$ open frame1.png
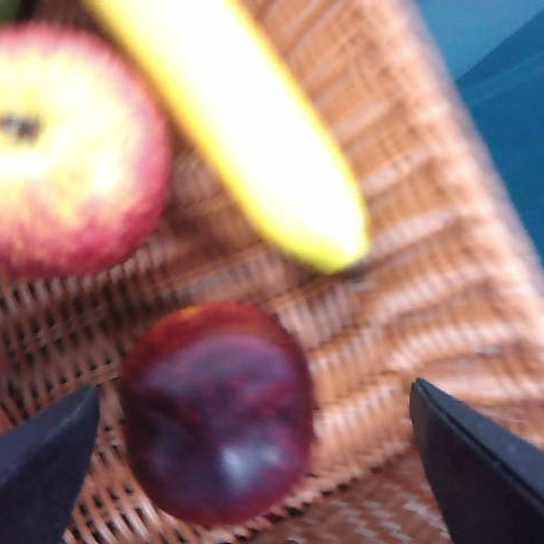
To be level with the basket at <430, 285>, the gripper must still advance 2.2 inches.
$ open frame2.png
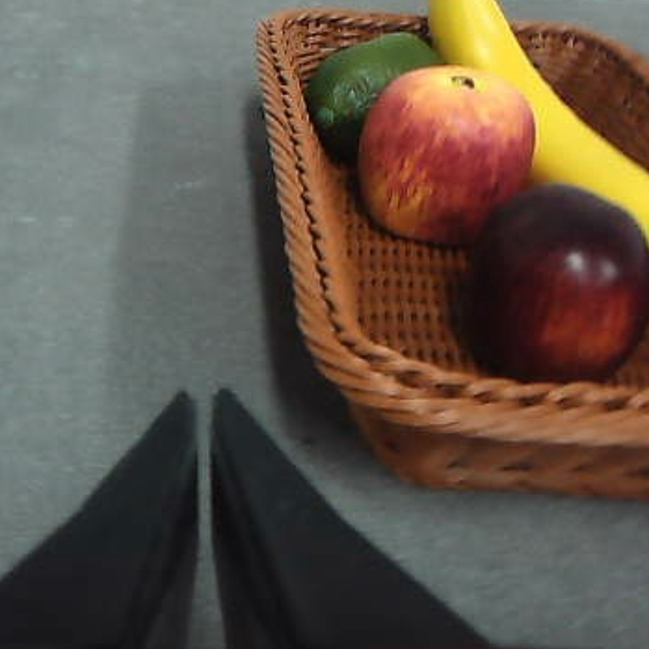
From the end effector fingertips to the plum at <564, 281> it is 7.1 inches.
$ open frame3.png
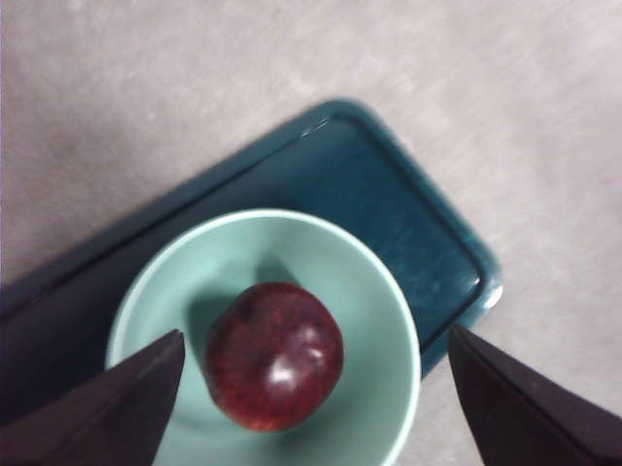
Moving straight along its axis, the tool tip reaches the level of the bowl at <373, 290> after 3.0 inches.
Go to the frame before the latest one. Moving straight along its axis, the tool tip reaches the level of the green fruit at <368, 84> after 10.9 inches.
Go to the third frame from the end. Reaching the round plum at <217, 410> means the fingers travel 0.4 inches left, 0.2 inches down and 0.1 inches forward.
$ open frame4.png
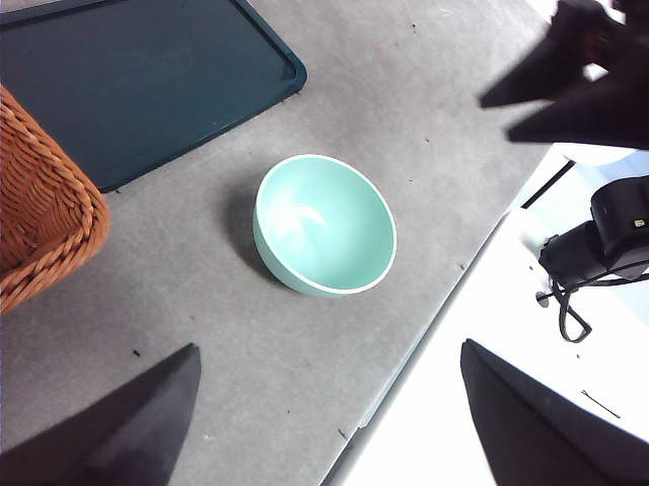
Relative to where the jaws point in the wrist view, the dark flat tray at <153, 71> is 2.8 inches up.
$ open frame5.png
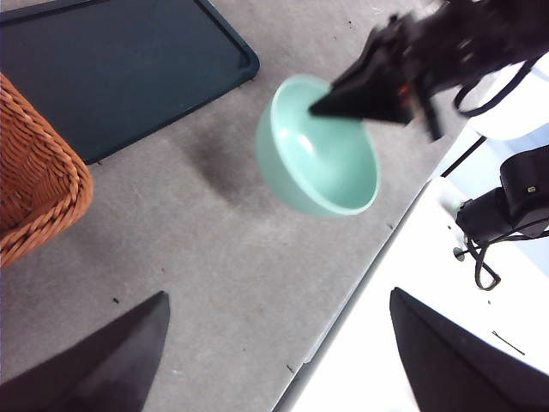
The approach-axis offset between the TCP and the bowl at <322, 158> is 11.1 inches.
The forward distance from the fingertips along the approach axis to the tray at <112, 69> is 12.0 inches.
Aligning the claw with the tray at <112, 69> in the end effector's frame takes 6.6 inches left and 2.4 inches up.
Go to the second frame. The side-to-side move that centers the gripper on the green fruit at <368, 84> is 2.9 inches right.
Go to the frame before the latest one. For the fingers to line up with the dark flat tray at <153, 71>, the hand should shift 6.1 inches left.
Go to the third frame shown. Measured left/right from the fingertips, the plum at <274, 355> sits 0.7 inches left.
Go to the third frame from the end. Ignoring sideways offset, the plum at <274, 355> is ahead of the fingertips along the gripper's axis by 1.6 inches.
